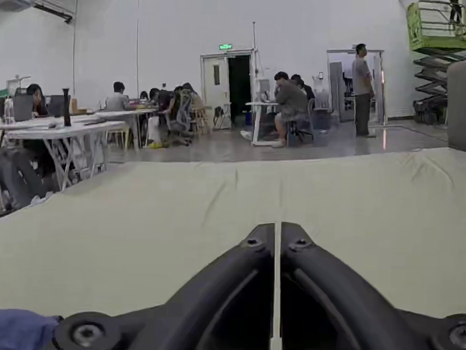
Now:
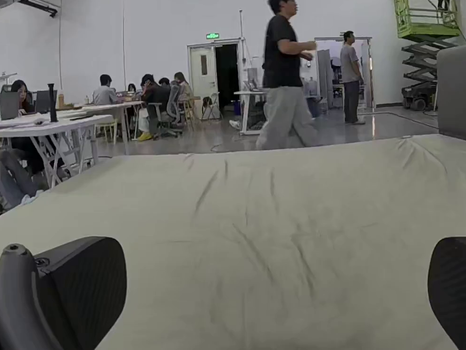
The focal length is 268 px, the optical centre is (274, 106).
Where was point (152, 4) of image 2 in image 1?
[166, 14]
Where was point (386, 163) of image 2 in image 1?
[394, 176]
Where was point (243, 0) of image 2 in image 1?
[257, 11]
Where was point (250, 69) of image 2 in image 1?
[262, 80]
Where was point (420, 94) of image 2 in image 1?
[432, 108]
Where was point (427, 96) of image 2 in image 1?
[438, 110]
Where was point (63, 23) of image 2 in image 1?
[78, 30]
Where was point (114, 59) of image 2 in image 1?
[127, 66]
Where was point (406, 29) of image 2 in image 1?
[418, 43]
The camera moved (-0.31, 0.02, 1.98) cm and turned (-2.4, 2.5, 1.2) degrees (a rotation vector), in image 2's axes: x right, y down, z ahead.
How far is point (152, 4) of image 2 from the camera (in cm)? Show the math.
Same point in image 1: (166, 14)
Lens distortion: too large to triangulate
Depth by eye ≈ 682.7 cm
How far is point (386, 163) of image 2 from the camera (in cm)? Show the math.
Same point in image 1: (394, 176)
Lens distortion: too large to triangulate
Depth by eye ≈ 103.4 cm
